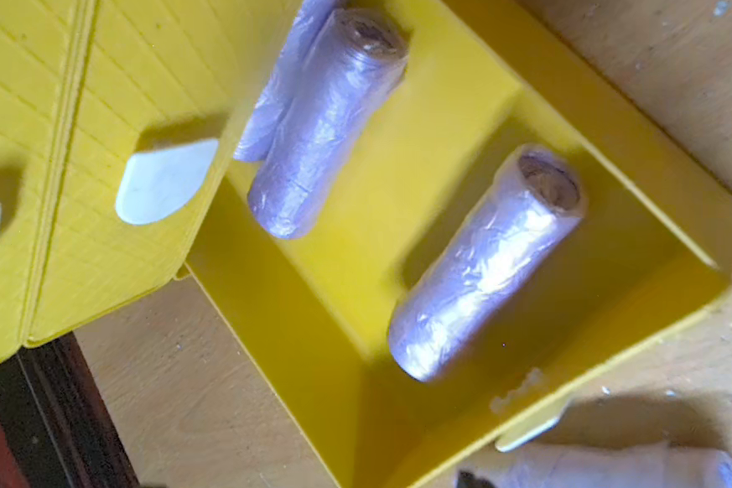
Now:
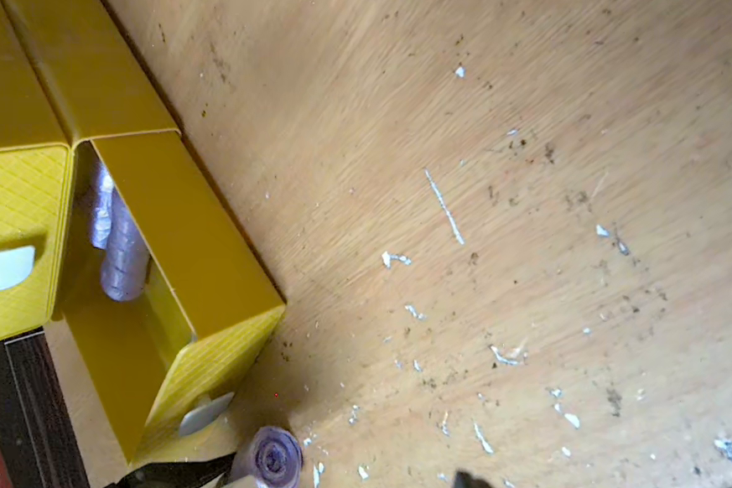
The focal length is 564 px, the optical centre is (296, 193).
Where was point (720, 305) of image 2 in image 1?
out of view
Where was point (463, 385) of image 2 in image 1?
out of view
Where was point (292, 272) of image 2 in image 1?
out of view
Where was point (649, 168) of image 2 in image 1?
out of view
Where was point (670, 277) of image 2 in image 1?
out of view
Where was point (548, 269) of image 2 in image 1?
out of view
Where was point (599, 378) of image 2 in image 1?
out of view
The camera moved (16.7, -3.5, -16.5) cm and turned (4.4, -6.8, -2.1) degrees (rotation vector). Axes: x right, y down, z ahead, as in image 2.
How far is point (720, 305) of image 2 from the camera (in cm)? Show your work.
Same point in image 1: out of view, so can't triangulate
Estimated depth ≈ 16.0 cm
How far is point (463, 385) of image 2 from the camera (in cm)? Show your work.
Same point in image 1: out of view, so can't triangulate
Estimated depth ≈ 23.5 cm
